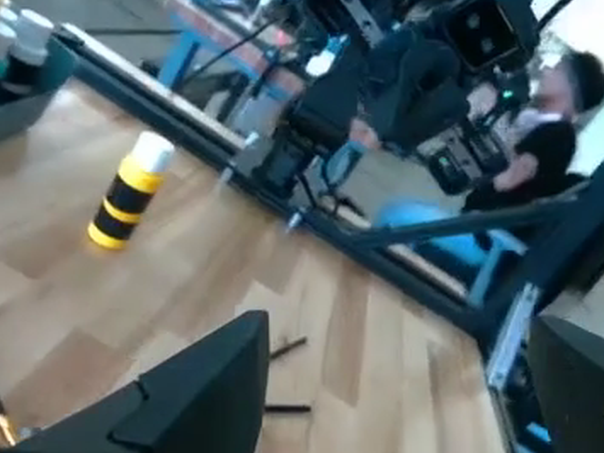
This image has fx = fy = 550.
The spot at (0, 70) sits 18 inches from the camera.
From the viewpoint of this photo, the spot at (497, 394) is 26 inches away.
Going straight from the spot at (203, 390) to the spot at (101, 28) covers 163 inches.
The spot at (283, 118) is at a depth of 28 inches.
